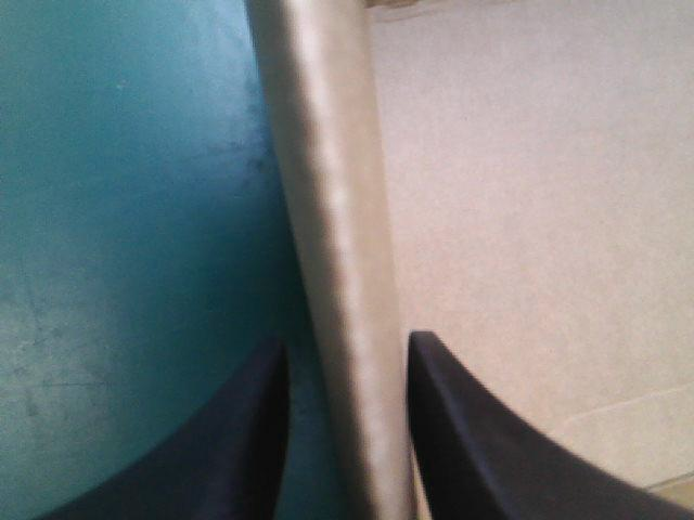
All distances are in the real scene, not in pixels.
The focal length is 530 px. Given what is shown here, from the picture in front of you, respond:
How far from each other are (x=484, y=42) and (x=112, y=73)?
0.378 feet

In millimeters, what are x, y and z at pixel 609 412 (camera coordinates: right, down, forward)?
(94, 63, 191)

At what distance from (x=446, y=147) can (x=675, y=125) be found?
0.080m

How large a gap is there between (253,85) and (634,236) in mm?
137

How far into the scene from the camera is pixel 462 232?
0.572ft

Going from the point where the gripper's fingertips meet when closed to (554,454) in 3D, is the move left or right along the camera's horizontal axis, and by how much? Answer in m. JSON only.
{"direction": "right", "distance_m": 0.026}

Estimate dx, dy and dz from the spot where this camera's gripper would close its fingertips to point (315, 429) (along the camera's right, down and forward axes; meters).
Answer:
(-0.011, 0.035, 0.062)

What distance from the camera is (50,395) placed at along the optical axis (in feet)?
0.555

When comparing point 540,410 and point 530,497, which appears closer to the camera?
point 530,497

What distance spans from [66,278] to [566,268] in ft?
0.531

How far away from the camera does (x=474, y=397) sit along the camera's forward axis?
88 mm

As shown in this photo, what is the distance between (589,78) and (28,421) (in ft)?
0.689

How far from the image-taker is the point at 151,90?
164 mm

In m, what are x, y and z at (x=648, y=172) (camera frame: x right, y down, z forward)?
(0.103, -0.020, 0.183)

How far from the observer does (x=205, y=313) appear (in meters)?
0.173

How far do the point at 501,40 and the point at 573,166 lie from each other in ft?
0.157

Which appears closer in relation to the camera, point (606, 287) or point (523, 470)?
point (523, 470)

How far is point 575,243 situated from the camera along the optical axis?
0.600ft

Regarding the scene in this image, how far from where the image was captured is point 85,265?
167 millimetres

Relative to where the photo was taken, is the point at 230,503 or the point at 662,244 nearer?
the point at 230,503

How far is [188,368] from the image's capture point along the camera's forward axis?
17.4cm

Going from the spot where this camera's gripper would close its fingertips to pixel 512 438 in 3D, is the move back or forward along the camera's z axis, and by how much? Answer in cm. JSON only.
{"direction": "back", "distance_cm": 4.3}

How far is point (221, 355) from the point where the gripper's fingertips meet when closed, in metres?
0.070

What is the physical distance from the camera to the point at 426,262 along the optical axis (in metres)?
0.173

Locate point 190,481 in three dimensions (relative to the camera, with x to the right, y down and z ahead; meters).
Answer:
(-0.019, 0.030, 0.066)
